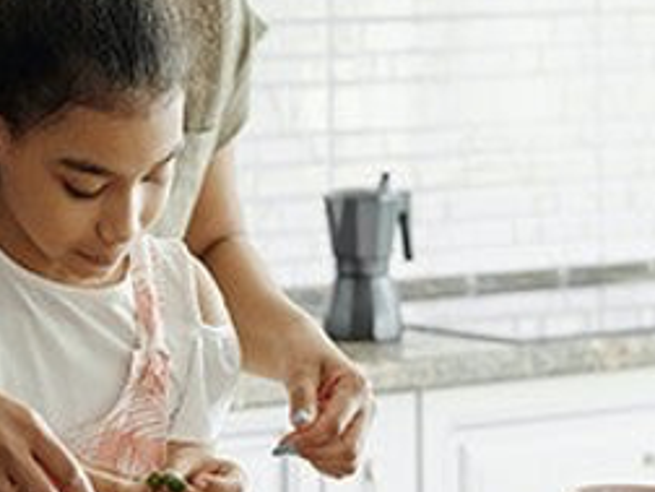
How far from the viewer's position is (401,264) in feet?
15.9

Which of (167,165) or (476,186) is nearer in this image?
(167,165)

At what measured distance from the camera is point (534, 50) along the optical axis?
4.98 metres

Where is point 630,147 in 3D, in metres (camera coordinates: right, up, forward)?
(0.49, 0.16, 5.14)

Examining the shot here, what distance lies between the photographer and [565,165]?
5.05 metres

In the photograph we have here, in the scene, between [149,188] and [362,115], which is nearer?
[149,188]

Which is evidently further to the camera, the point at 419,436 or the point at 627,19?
the point at 627,19

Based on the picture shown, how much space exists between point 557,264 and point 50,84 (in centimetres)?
282

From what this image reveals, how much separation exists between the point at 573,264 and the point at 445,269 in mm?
271

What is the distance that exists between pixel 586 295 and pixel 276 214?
51cm

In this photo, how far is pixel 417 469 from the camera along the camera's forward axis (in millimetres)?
4070

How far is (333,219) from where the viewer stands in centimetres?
429

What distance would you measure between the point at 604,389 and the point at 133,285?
188 cm

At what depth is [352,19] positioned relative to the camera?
4733mm

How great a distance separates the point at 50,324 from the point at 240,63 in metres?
0.40

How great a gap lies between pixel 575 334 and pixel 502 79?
2.47ft

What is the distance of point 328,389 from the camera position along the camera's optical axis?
2.51 meters

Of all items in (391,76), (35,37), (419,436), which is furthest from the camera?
(391,76)

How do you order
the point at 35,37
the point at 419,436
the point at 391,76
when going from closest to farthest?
the point at 35,37 < the point at 419,436 < the point at 391,76

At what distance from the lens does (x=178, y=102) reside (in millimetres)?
2340

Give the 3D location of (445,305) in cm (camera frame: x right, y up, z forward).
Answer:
(18, -9, 470)

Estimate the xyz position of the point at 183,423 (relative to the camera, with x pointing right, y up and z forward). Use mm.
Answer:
(-114, -140, 2461)

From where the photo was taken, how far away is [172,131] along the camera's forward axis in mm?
2335
